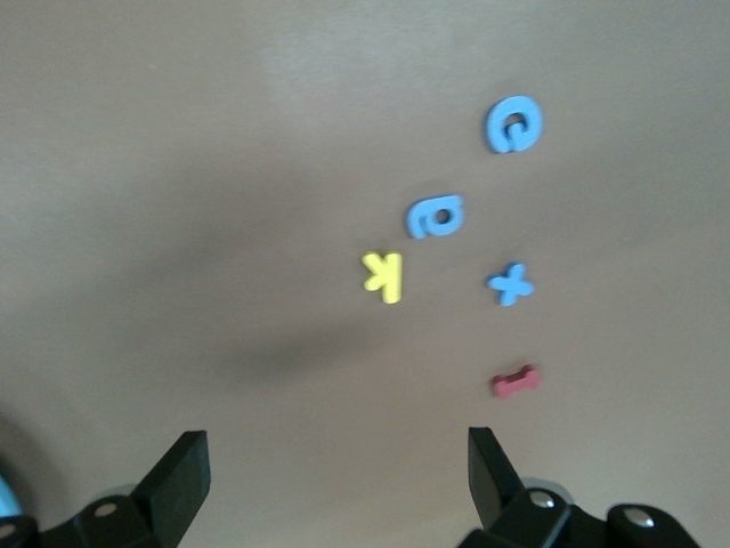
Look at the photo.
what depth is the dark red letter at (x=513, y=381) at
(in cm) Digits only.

32.0

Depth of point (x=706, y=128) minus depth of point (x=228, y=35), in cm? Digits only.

4.7

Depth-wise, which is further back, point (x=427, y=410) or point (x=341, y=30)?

point (x=427, y=410)

